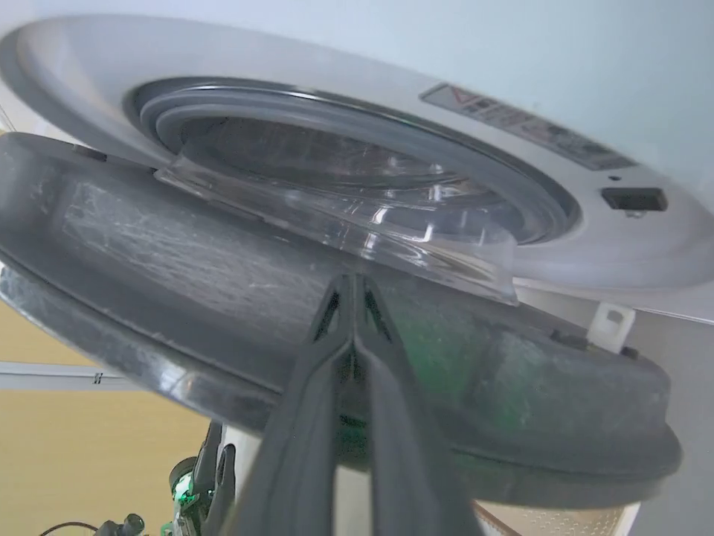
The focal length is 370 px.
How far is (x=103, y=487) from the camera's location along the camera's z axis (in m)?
1.157

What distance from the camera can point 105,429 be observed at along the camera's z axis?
45.28 inches

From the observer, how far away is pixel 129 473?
120.6cm

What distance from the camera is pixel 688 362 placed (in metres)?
0.490

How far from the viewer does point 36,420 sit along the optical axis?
1025mm

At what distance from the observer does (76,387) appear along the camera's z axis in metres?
1.087

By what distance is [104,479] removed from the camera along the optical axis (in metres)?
1.158

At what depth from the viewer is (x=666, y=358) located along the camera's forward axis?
508 mm
